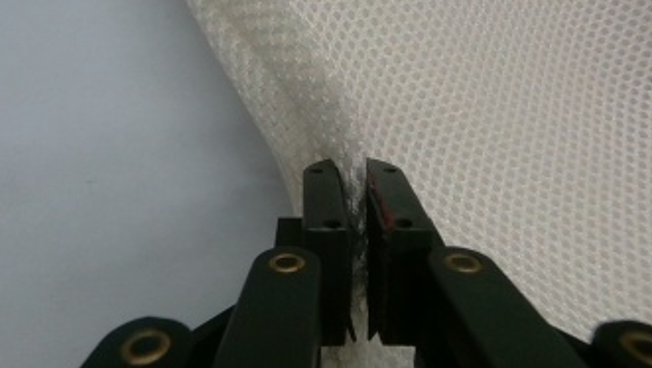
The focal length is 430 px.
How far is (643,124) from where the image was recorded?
0.178 m

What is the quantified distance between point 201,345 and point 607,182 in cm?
16.9

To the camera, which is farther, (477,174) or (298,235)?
(477,174)

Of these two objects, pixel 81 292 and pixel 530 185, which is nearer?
pixel 81 292

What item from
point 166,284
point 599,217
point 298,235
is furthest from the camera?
point 599,217

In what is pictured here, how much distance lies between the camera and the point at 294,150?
12.0 centimetres

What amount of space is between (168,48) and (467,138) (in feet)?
0.371

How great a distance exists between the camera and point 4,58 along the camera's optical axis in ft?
0.445

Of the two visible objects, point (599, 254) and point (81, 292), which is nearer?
point (81, 292)

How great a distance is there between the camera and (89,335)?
0.111 meters

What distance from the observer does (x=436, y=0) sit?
0.174 meters

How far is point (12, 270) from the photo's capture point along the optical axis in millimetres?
114

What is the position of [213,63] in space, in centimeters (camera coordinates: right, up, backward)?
(-4.0, 4.2, -14.8)

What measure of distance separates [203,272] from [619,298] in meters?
0.140

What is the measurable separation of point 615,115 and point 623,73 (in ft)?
0.067

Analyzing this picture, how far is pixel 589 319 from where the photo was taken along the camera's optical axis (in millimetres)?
145

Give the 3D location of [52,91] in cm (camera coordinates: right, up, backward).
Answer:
(-8.9, 3.0, -13.4)

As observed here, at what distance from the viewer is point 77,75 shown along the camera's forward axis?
13.8 centimetres

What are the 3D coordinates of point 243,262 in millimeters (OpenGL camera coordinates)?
(-24, -23, -125)

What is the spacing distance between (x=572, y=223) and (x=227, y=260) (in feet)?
0.412

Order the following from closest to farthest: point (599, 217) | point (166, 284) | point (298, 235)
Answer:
point (298, 235) < point (166, 284) < point (599, 217)

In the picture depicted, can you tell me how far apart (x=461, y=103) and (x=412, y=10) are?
0.042 m

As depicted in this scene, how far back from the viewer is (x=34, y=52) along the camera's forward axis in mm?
138
